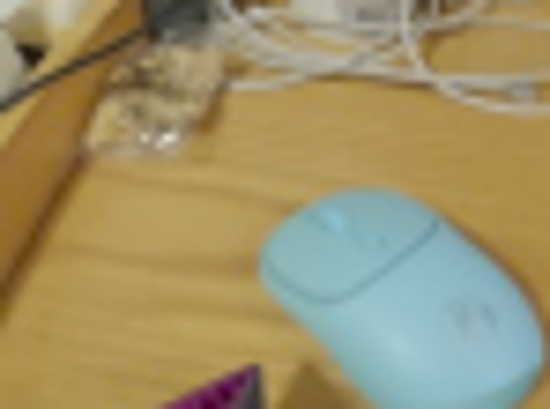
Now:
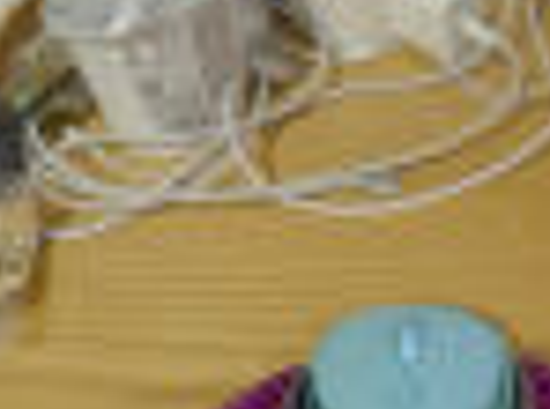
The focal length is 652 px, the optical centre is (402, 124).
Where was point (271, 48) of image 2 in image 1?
out of view
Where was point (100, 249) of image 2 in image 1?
[274, 99]
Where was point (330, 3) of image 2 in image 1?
out of view
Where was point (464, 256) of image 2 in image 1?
out of view
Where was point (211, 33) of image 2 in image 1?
out of view
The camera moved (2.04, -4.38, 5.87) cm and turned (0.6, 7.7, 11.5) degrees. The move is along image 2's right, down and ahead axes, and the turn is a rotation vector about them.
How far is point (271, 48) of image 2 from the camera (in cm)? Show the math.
Match in image 1: out of view, so can't triangulate
Depth ~ 33.7 cm
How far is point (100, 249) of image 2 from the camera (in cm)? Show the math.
Match in image 1: (274, 99)
Lens distortion: too large to triangulate
Depth ~ 25.4 cm
